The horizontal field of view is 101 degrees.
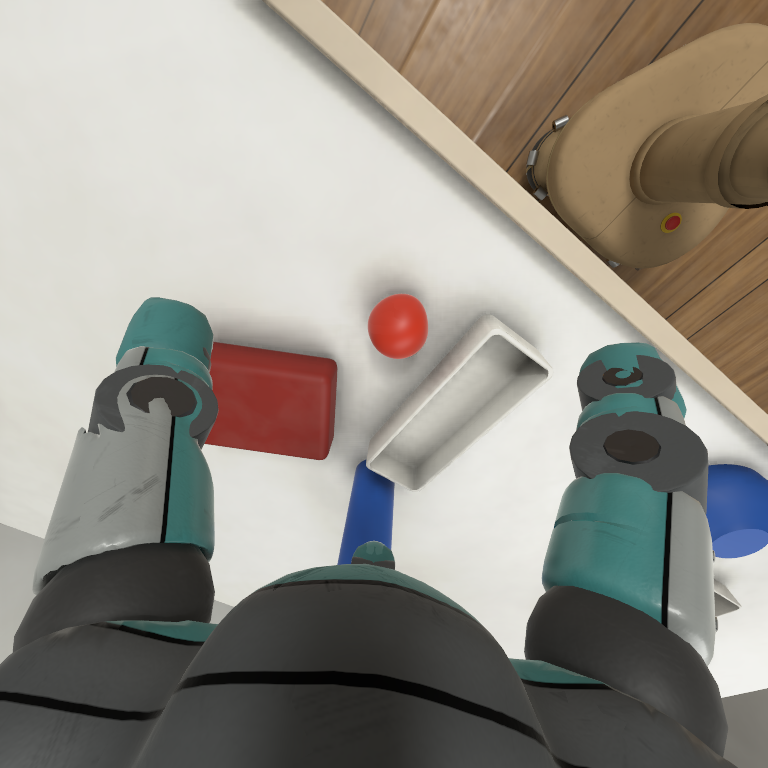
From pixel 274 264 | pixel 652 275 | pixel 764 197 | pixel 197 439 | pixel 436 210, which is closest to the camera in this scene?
pixel 197 439

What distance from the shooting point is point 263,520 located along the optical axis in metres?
0.521

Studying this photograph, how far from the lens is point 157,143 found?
0.854ft

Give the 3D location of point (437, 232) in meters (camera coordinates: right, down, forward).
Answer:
(0.048, -0.135, 0.280)

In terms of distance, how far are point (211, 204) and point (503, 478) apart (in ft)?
1.503

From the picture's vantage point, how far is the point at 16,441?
0.462m

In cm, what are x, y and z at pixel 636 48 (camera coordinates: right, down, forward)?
(67.8, -90.1, 84.3)

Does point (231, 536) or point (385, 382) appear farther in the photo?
point (231, 536)

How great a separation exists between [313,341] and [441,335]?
13.9 cm

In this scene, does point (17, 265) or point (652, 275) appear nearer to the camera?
point (17, 265)

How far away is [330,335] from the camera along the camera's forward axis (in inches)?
13.37

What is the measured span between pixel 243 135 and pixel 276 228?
0.069m

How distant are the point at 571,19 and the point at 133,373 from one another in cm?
133.4

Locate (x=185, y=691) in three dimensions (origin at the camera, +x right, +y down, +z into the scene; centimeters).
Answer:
(-1.6, 2.5, 2.5)

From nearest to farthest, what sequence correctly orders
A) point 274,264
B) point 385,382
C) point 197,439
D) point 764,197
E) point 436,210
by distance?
point 197,439
point 436,210
point 274,264
point 385,382
point 764,197

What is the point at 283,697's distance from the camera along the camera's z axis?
2.3 cm

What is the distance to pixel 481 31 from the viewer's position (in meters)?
0.846

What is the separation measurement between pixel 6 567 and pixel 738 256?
2.353 metres

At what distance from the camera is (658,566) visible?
49mm

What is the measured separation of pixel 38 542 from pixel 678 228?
1.894 m

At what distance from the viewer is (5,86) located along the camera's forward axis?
0.248m

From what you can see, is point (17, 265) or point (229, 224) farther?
point (17, 265)

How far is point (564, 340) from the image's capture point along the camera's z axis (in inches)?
12.77
